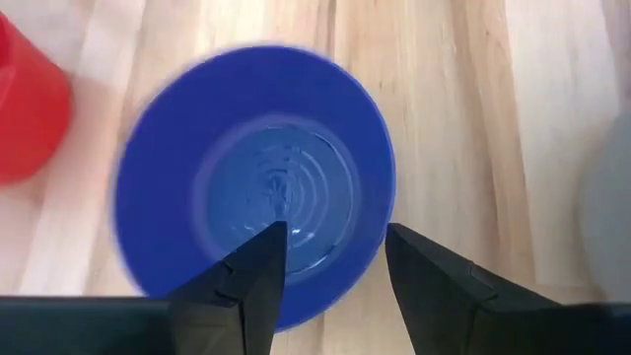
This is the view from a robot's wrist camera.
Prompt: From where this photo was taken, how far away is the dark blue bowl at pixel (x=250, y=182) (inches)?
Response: 6.5 inches, roughly.

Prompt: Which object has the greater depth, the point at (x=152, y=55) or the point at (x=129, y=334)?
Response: The point at (x=152, y=55), it's more distant.

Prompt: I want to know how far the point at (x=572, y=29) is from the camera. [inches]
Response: I'd estimate 6.3 inches.

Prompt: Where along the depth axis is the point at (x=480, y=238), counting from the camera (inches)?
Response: It's 5.7 inches away.

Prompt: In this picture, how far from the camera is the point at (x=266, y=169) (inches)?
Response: The depth is 6.5 inches.

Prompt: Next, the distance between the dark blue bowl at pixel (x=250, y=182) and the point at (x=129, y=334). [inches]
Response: Approximately 5.3 inches.

